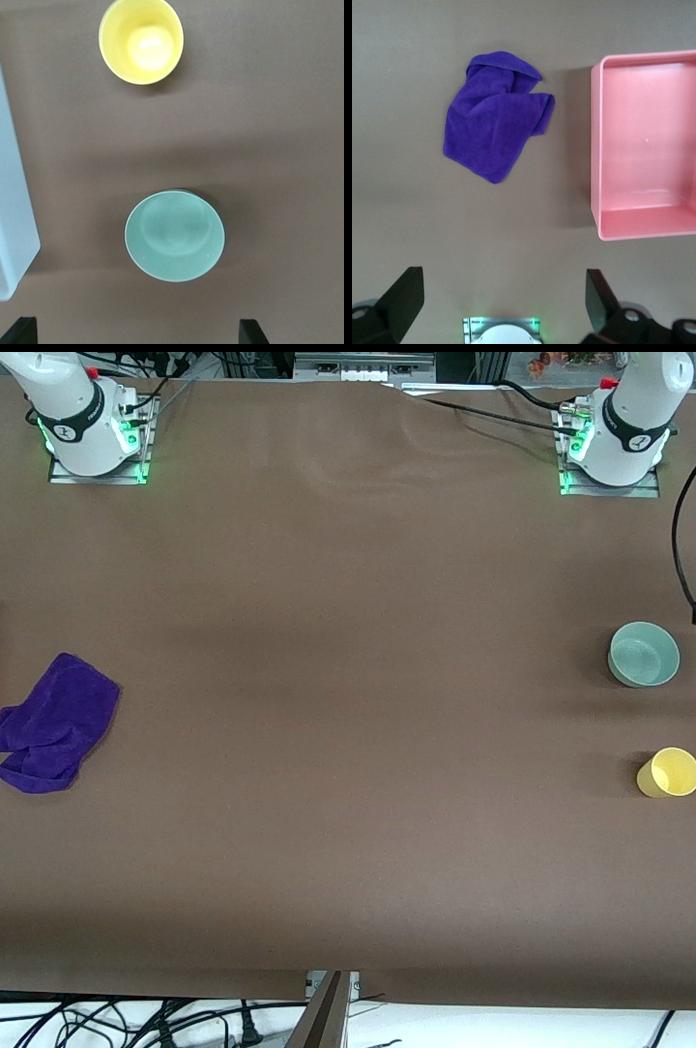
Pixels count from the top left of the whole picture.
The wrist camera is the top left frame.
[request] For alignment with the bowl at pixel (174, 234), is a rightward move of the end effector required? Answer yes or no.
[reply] Yes
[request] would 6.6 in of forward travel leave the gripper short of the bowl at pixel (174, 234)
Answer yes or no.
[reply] Yes
